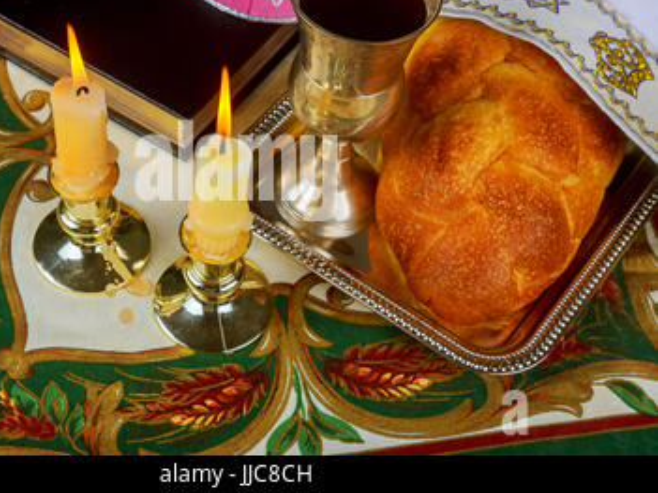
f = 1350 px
The estimated distance from the candlestick holder @ [92, 242] to the challah bread @ [488, 173] is 0.23 m.
A ruler laid along the lit candle @ [220, 192] would read about 0.10 m.
The estimated width of the candlestick holder @ [92, 242] is 0.07 m.
